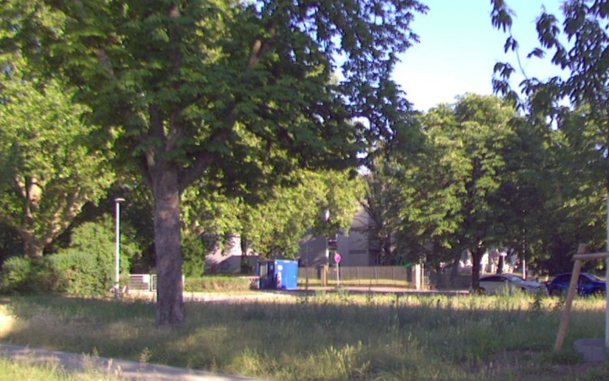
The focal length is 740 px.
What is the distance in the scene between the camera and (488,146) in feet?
125

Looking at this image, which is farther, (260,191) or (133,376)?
(260,191)

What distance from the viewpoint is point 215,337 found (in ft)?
46.5

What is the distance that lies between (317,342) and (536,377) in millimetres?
5178

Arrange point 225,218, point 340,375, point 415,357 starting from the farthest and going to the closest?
point 225,218, point 415,357, point 340,375

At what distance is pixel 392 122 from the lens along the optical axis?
54.0ft

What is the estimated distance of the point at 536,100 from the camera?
875 centimetres

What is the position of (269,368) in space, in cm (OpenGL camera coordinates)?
(-46, -236, -1007)

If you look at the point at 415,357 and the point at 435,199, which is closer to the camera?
the point at 415,357

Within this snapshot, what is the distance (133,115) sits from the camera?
1731 centimetres

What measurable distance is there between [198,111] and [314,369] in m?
7.02

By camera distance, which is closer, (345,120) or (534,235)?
(345,120)

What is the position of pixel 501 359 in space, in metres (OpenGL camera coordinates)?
(2.58, -2.15, -9.25)

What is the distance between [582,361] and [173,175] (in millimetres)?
9808

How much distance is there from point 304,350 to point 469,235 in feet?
89.4

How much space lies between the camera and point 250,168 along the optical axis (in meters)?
19.1

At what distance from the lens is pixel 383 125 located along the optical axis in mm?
17811

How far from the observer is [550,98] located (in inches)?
342

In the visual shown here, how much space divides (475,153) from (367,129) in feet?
82.2

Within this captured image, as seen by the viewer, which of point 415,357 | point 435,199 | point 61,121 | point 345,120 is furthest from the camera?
point 435,199

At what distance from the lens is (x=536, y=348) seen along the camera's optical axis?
9381 millimetres

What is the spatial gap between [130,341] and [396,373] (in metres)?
6.92

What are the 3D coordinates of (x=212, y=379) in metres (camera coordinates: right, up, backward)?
(-1.20, -2.46, -9.94)
